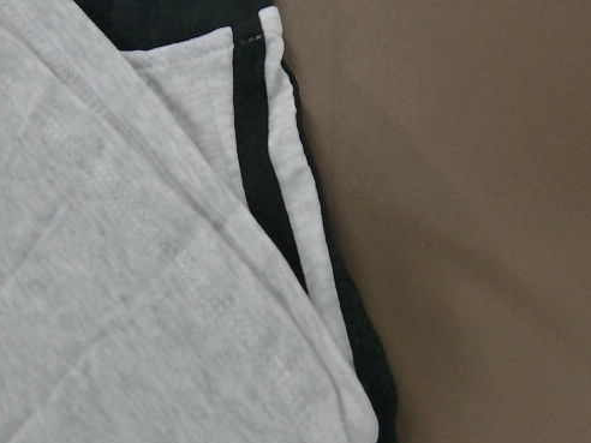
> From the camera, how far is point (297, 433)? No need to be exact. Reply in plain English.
Relative to the camera, point (297, 433) sits at a depth of 186 millimeters.
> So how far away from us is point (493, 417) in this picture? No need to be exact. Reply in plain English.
In camera coordinates, point (493, 417) has a depth of 183 millimeters.
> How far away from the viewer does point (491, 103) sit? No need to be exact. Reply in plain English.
The distance from the camera to point (491, 103) comes out to 184 millimeters.
